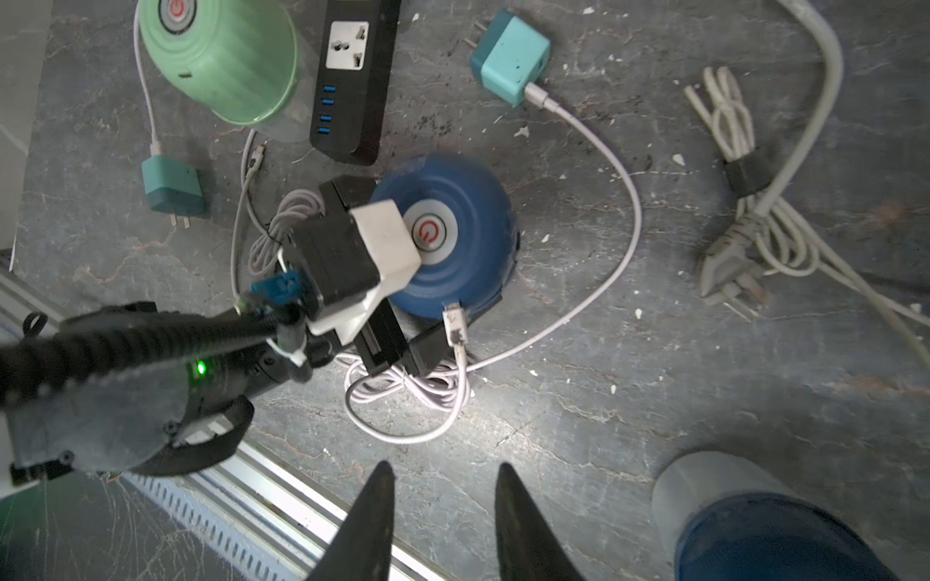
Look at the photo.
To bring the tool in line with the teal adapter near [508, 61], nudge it right.
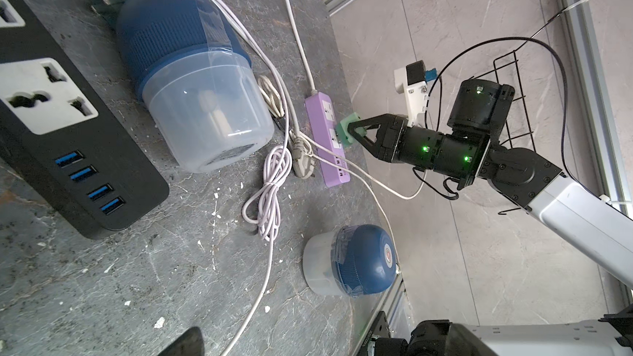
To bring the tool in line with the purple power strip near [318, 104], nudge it left.
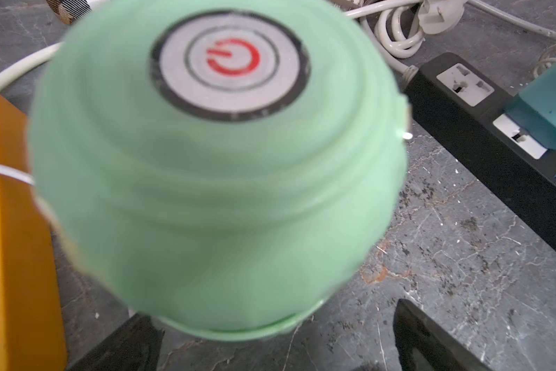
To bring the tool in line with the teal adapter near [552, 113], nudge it right.
